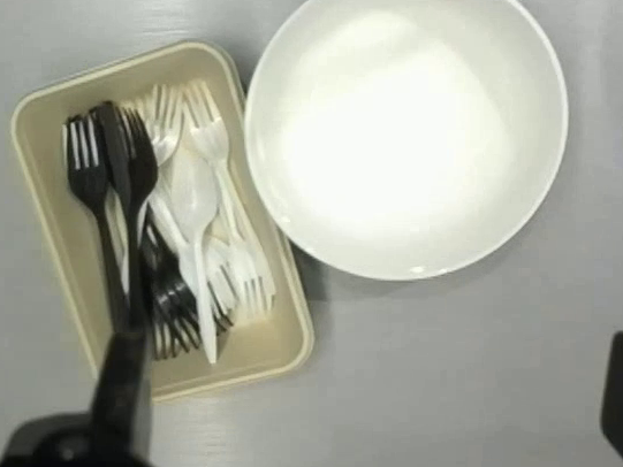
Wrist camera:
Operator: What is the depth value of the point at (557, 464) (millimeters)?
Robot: Approximately 606 mm.
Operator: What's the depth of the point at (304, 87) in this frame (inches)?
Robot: Approximately 21.0 in.
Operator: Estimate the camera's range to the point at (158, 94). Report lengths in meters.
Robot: Approximately 0.553 m.
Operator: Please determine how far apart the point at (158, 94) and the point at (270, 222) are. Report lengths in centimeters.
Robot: Approximately 11.3 cm.
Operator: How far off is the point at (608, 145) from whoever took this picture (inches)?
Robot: Approximately 22.0 in.
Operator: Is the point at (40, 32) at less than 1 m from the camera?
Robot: Yes.
